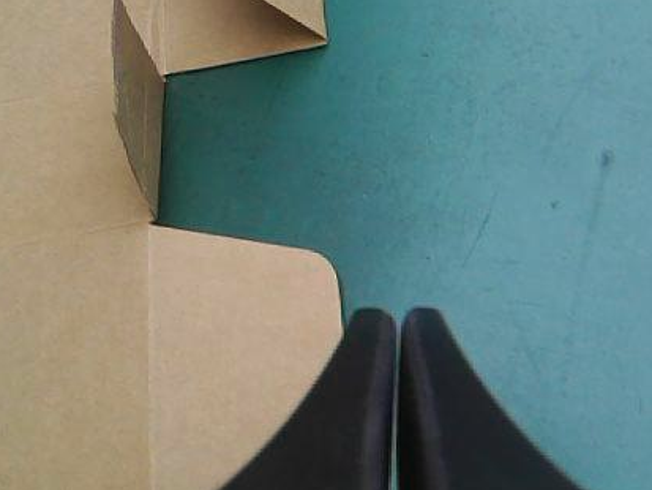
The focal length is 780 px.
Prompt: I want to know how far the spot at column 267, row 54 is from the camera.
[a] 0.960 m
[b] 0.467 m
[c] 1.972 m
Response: b

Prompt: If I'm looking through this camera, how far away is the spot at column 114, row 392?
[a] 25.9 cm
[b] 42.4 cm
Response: b

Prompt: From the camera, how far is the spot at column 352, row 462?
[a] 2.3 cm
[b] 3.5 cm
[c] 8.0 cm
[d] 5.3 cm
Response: c

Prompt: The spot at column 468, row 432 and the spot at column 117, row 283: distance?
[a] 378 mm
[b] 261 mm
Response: a

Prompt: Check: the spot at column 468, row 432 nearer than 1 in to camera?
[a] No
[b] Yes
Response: a

